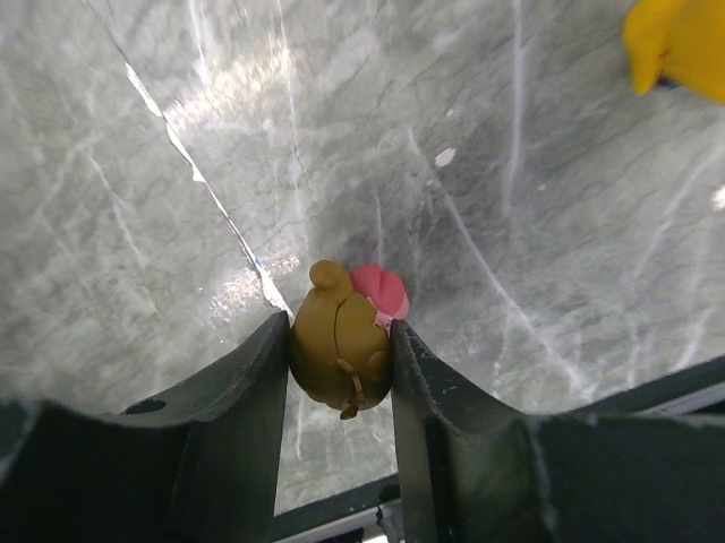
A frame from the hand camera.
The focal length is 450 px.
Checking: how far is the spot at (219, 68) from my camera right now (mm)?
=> About 152 mm from the camera.
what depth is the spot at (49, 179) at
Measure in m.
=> Close to 0.169 m.
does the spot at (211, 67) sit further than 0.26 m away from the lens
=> No
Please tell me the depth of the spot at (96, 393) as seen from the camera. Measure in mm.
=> I'd estimate 211 mm.
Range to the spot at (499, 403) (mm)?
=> The camera is 80 mm from the spot at (499, 403).
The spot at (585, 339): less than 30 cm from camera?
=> Yes
